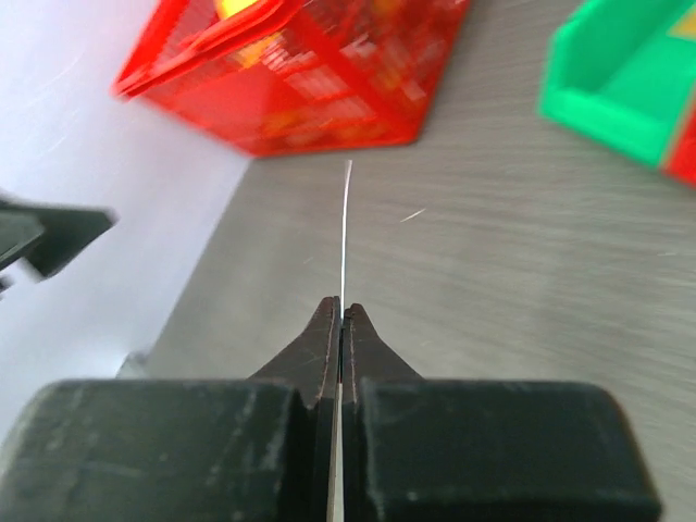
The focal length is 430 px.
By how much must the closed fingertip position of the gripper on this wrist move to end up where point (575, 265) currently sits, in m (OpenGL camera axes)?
(0.181, 0.014, -0.184)

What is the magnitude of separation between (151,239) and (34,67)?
30.0cm

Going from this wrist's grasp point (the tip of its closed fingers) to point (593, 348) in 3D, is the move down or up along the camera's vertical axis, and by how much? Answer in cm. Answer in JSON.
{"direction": "down", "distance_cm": 4.5}

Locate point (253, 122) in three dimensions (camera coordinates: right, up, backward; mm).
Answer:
(-133, 192, -590)

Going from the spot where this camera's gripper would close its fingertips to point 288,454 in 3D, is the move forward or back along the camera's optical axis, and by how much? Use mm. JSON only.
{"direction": "back", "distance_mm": 104}

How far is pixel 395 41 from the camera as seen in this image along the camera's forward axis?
1.495ft

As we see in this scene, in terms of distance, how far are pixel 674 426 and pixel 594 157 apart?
0.707ft

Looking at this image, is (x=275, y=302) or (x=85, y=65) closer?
(x=275, y=302)

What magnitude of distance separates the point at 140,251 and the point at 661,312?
0.746m

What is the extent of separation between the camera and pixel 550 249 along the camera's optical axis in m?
0.352

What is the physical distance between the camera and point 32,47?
596 millimetres

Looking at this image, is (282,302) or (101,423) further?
(282,302)

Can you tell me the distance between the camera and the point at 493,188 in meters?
0.413

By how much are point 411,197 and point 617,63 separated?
0.222 metres

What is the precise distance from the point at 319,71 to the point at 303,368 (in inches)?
15.08

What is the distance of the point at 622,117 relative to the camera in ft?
1.014

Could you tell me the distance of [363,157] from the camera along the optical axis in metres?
0.565

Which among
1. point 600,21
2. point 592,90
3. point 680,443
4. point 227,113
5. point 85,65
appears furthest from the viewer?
point 85,65

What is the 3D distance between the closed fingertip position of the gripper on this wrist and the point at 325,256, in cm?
38.7

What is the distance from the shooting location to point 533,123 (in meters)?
0.413

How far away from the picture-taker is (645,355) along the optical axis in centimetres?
28.1

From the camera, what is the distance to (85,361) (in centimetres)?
73.4

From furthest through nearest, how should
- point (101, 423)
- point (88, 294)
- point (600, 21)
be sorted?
point (88, 294) > point (600, 21) > point (101, 423)

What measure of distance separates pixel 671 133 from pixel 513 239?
13.6 cm

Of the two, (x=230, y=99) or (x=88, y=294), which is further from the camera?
(x=88, y=294)

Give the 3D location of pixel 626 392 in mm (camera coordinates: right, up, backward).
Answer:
(184, -87, -279)

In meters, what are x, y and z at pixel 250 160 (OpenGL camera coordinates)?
(-0.182, 0.184, -0.782)
